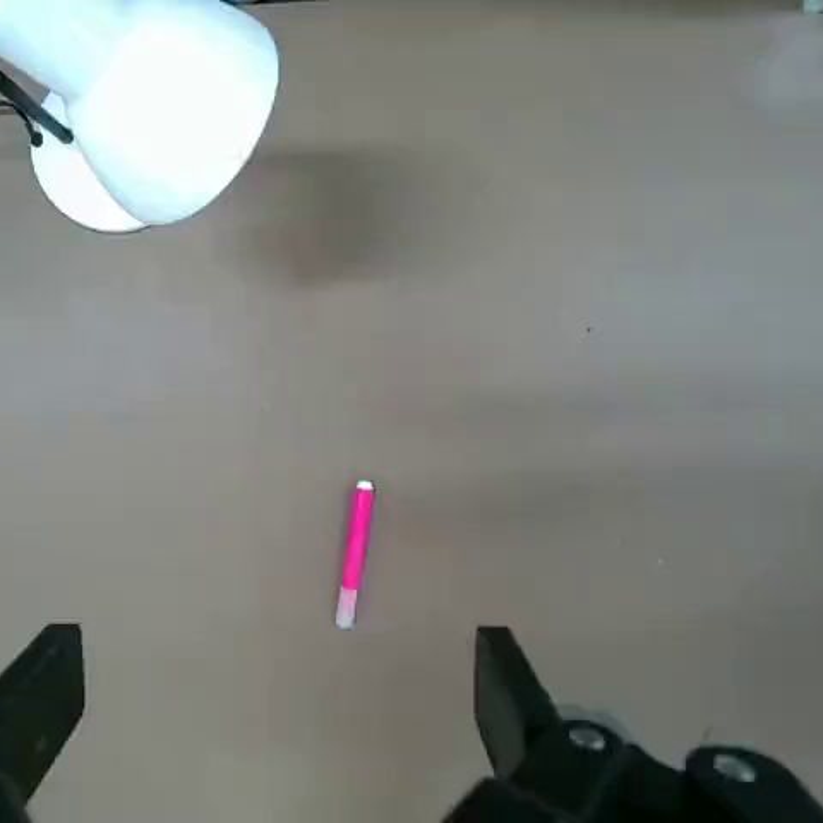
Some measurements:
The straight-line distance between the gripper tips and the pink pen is 0.442 m.
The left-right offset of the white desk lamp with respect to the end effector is 0.074 m to the left.
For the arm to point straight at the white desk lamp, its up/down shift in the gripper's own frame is 0.171 m up.
